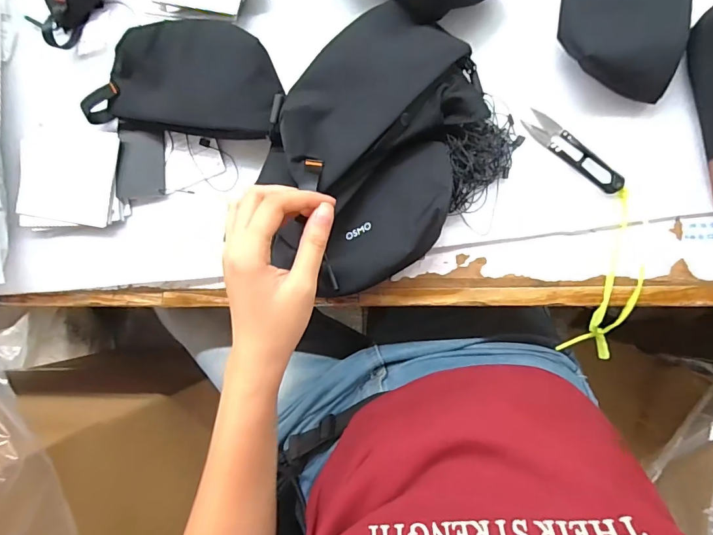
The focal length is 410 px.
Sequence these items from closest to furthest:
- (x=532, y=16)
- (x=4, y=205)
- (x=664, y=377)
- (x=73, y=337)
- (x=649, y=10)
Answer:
(x=649, y=10) → (x=532, y=16) → (x=4, y=205) → (x=664, y=377) → (x=73, y=337)

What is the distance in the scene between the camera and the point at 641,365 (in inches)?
26.89

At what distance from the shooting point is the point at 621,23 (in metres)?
0.333

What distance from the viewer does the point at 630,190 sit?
1.156 feet

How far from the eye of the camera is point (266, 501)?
1.066 ft

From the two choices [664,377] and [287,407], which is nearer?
[287,407]

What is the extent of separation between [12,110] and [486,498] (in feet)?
1.942

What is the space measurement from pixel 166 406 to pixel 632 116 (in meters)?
0.704

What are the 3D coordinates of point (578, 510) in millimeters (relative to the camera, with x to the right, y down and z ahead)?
(135, 148, 248)

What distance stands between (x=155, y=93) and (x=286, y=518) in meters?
0.434

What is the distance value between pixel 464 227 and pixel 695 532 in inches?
19.85

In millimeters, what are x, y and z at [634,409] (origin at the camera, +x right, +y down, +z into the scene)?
(472, 241, 693)

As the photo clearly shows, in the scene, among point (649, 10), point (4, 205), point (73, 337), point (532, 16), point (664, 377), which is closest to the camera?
point (649, 10)

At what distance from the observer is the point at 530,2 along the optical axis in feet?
1.275

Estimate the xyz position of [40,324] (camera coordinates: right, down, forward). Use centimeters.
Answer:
(-79.4, 14.3, 104.4)

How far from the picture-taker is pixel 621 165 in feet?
1.177

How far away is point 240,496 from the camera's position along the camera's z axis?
30.5 centimetres

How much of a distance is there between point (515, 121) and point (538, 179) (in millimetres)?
57

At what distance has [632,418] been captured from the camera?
0.694m

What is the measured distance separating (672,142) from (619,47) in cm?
9.8

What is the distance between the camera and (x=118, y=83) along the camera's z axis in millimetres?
416

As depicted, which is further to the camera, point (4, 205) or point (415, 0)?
point (4, 205)
